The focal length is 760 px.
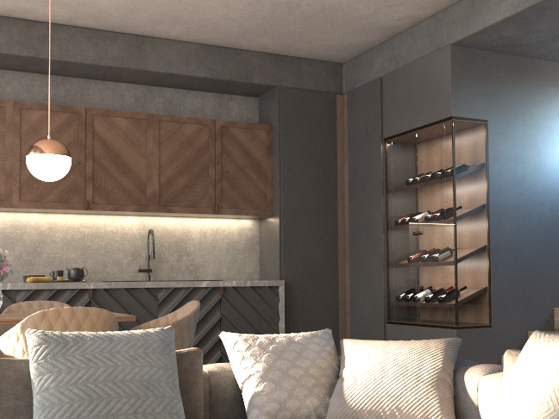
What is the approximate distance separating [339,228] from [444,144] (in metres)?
1.68

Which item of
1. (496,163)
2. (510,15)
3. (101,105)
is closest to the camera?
(510,15)

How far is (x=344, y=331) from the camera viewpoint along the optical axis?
7170 mm

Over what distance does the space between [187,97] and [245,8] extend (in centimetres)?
152

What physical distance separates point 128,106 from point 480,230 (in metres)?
3.35

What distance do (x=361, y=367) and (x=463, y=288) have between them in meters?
2.94

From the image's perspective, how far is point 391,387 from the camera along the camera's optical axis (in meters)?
2.86

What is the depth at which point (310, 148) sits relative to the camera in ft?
23.6

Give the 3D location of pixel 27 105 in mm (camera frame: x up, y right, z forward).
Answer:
(837, -2036, 6373)

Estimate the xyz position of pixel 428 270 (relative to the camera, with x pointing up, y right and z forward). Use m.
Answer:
(-0.49, 1.19, 6.03)

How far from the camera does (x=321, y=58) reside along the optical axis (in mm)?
7287

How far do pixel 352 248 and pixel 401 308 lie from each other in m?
0.95

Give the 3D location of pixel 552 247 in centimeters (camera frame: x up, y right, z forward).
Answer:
(-31, 224, 610)

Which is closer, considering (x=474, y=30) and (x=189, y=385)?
(x=189, y=385)

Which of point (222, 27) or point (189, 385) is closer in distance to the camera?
point (189, 385)

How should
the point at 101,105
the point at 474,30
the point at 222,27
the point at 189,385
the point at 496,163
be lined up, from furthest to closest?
the point at 101,105 > the point at 222,27 > the point at 496,163 > the point at 474,30 > the point at 189,385

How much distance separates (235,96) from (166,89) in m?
0.67

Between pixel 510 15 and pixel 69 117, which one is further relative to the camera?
pixel 69 117

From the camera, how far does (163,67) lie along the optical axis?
672cm

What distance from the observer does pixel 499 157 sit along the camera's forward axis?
19.5ft

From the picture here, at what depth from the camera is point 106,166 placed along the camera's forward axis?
6.59 meters

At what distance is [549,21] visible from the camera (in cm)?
533

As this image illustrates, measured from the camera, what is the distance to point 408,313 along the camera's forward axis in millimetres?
6268
